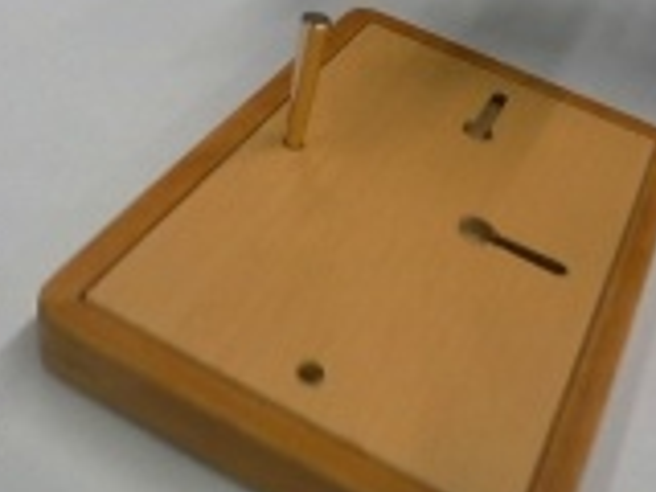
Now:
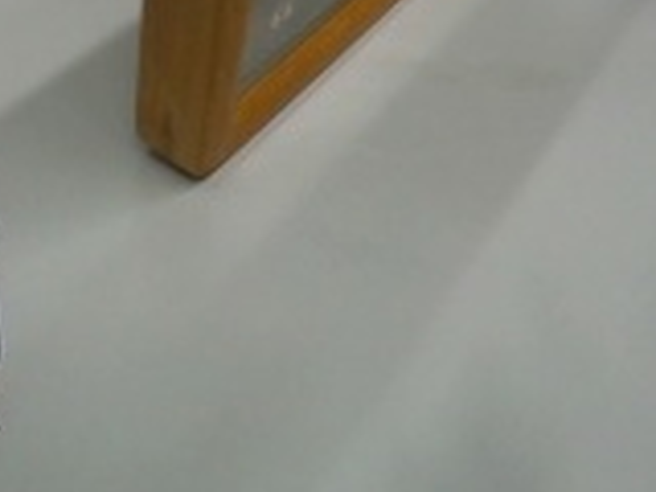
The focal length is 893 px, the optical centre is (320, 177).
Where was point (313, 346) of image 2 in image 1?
out of view
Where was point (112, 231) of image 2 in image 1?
out of view
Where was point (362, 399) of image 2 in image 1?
out of view
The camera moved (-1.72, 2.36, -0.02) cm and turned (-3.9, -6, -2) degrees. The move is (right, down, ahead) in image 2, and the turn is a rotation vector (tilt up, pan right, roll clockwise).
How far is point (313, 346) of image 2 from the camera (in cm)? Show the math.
Match in image 1: out of view, so can't triangulate
Estimated depth ≈ 18.8 cm
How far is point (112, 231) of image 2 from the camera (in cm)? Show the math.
Match in image 1: out of view, so can't triangulate
Estimated depth ≈ 20.4 cm
